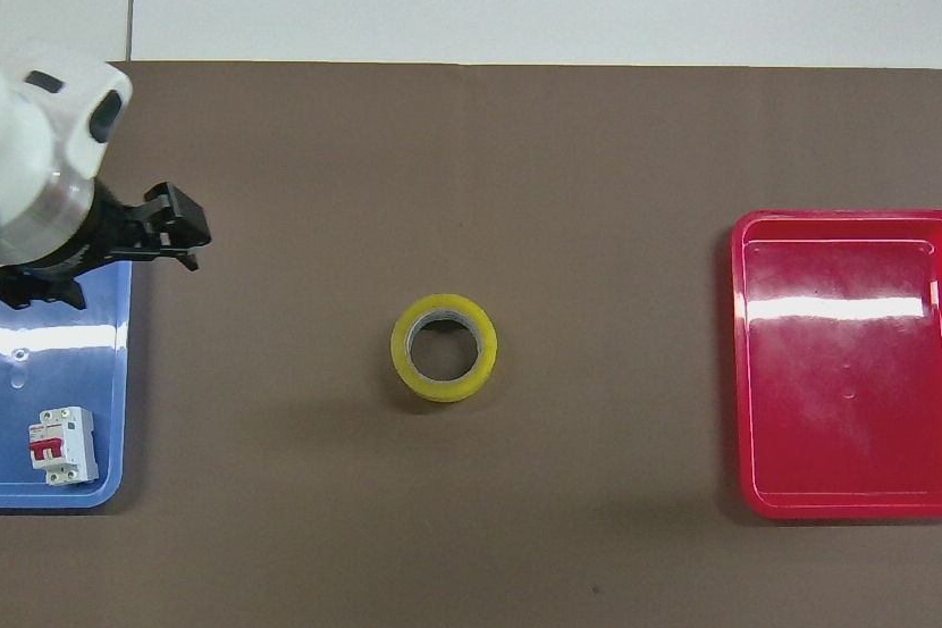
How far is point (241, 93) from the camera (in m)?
0.889
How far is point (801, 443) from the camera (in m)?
0.846
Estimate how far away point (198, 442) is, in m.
0.851
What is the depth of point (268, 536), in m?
0.842
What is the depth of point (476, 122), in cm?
88.8
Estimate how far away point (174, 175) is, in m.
0.884
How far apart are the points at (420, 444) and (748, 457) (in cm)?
35.0
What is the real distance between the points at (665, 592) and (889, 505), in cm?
25.1
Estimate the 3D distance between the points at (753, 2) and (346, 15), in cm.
47.8
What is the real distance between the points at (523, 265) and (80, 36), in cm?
58.4
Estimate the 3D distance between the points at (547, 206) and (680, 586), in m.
0.444
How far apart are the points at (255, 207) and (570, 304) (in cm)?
37.2
